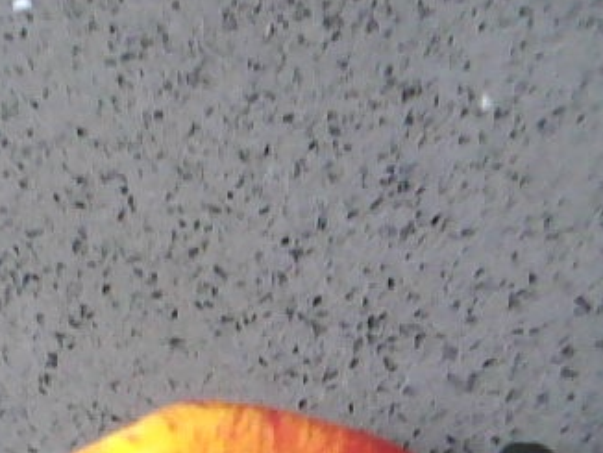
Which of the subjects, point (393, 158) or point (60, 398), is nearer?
point (60, 398)

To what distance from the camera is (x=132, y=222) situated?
18.9cm

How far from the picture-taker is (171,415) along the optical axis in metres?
0.118

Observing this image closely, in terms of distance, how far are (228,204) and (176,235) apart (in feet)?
0.043

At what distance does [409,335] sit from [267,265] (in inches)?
1.24

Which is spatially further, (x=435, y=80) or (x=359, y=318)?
(x=435, y=80)

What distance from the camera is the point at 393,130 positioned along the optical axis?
7.96 inches

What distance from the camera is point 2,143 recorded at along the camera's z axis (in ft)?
0.641

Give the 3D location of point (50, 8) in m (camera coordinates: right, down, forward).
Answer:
(-0.058, -0.051, 0.211)

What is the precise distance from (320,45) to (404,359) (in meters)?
0.075

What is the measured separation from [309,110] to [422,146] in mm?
25

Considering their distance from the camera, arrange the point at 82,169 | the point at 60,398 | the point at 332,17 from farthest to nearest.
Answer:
the point at 332,17
the point at 82,169
the point at 60,398

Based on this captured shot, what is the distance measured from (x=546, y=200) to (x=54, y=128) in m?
0.105

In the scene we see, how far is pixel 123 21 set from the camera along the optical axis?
0.211 m

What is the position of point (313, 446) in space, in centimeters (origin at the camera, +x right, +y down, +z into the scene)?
(0.1, 2.7, 11.1)

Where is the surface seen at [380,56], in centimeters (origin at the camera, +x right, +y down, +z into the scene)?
(1.7, -3.8, 21.0)

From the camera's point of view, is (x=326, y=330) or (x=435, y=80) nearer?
(x=326, y=330)

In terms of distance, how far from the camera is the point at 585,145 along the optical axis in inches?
8.01

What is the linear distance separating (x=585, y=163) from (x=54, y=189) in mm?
112

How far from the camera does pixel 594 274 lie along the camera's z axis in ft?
0.626

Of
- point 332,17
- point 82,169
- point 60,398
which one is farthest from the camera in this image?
point 332,17

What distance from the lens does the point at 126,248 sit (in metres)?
0.187

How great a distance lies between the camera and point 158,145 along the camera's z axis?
0.197m
